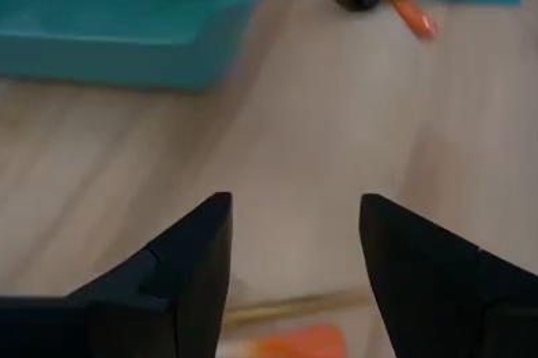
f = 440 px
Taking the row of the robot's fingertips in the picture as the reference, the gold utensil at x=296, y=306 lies below it.
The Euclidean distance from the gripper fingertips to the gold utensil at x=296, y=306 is 124mm.
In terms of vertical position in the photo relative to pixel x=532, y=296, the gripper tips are further up.
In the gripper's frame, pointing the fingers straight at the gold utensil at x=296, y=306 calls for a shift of 7mm right and 95mm down.
